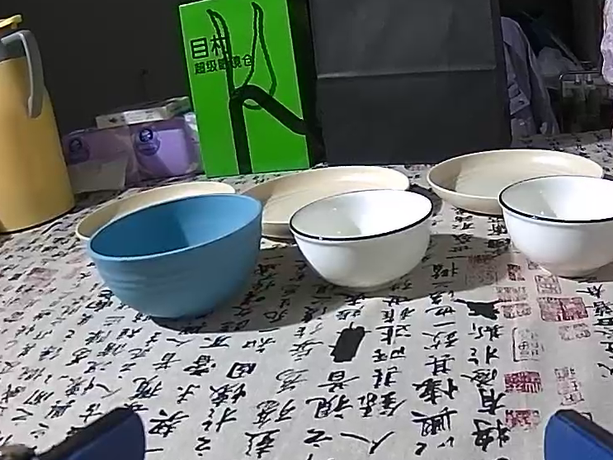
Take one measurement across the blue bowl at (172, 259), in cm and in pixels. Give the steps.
Physical size ≈ 12.9 cm
Edges: (102, 277), (260, 241)
Size in the image = √((260 - 102)² + (277 - 241)²) = 162 px
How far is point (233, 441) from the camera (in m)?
0.35
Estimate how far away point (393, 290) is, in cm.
50.2
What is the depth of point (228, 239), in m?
0.46
